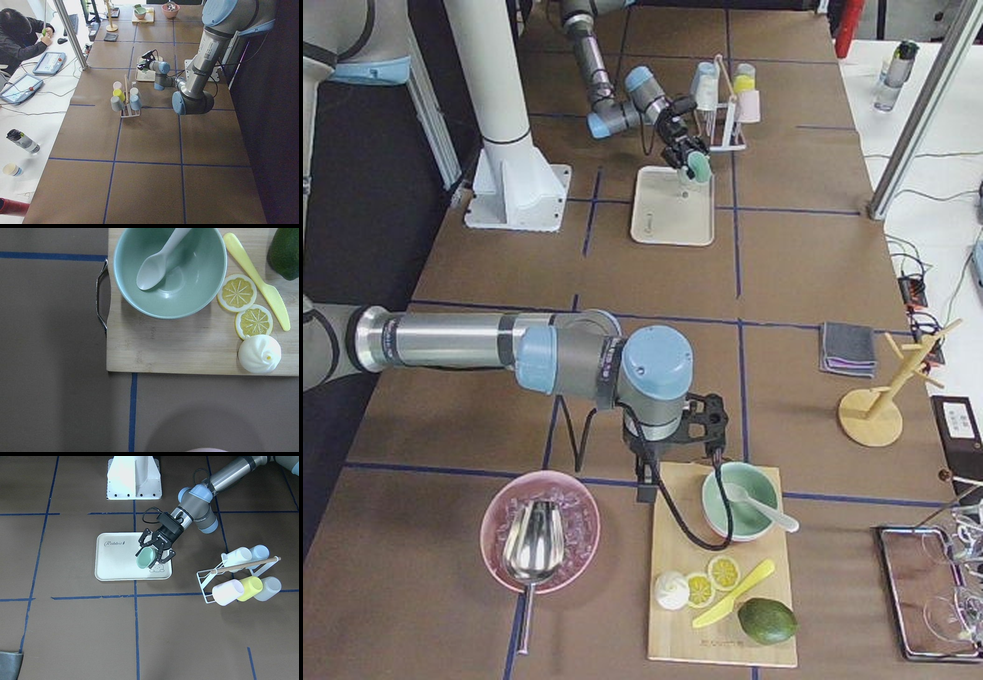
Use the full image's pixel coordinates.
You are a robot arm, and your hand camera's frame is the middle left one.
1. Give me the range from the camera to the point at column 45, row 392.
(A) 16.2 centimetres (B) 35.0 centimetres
(B)
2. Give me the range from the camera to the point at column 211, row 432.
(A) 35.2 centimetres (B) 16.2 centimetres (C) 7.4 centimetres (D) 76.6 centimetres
(A)
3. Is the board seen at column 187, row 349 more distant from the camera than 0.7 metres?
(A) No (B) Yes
(A)
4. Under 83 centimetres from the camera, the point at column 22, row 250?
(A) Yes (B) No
(A)
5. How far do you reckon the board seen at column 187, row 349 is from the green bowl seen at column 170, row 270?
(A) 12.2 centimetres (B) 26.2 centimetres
(A)
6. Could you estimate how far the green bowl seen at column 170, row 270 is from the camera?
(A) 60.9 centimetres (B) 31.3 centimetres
(B)
